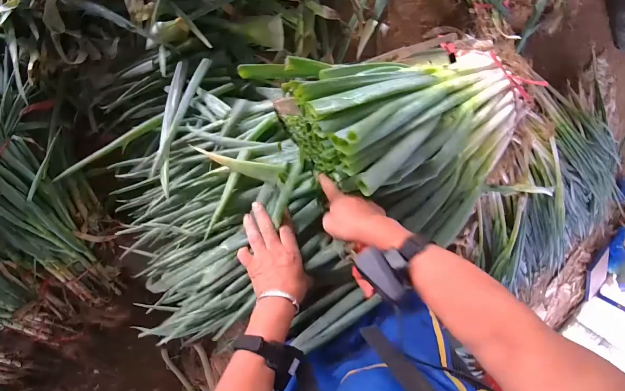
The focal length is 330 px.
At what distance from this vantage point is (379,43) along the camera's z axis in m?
0.95

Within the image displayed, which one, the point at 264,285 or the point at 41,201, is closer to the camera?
the point at 264,285

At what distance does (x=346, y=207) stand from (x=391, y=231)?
0.08 m

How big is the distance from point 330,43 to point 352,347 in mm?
798

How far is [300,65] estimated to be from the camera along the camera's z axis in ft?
1.97

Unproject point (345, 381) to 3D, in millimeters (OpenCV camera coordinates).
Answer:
(51, 285, 451)

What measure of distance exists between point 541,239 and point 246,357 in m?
1.52

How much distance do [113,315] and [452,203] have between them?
36.27 inches

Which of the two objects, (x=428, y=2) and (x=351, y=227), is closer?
(x=351, y=227)

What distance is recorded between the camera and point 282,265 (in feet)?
1.55

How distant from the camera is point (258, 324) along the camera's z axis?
1.359ft

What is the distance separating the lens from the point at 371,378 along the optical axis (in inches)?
16.42

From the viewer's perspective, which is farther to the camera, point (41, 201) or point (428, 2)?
point (428, 2)

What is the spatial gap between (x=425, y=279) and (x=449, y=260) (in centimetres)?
3.5

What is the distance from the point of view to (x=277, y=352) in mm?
391

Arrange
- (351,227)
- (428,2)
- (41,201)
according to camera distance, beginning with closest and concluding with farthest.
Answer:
(351,227) → (41,201) → (428,2)

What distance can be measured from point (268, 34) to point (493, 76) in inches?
22.15

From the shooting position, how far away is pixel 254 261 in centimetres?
48.8

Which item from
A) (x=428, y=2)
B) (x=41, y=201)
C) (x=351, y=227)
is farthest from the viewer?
(x=428, y=2)

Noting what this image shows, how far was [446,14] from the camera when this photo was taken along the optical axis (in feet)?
3.27

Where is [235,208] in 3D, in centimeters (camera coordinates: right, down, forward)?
(-12.8, 2.2, 54.8)

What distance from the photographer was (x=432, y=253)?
0.36m

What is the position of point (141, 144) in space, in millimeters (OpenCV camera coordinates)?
(-474, -140, 829)
